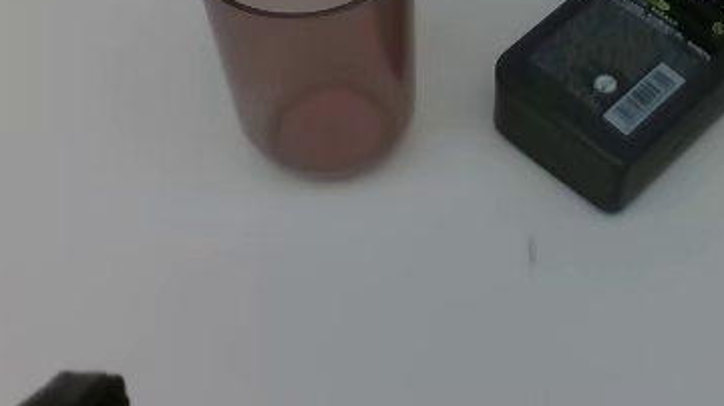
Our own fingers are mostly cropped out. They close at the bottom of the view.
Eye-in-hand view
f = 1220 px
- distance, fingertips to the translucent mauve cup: 251 mm.
